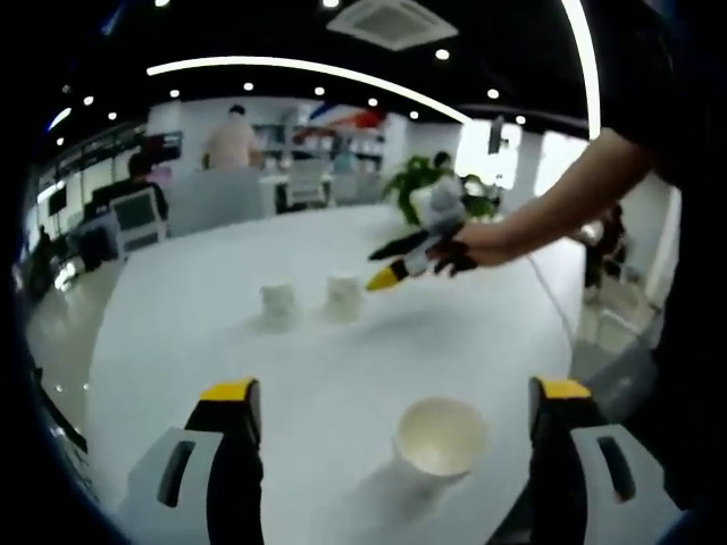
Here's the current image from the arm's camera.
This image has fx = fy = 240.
**Question:** depth of the white table at (x=341, y=375)
**Answer:** 31.6 cm

**Question:** the depth at the spot at pixel (x=448, y=422)?
**Answer:** 15.4 cm

**Question:** Could you tell me how far apart the white table at (x=341, y=375) and the spot at pixel (x=291, y=176) really are?
**Answer:** 279.7 cm

**Question:** The spot at pixel (x=247, y=348) and the spot at pixel (x=428, y=446): which of them is farther from the lens?
**Answer:** the spot at pixel (x=247, y=348)

**Question:** How far does the spot at pixel (x=376, y=125) lie from the point of view of this shot?
**Answer:** 528.5 cm

**Question:** Camera distance of the spot at pixel (x=343, y=382)?
**Answer:** 30.6 cm

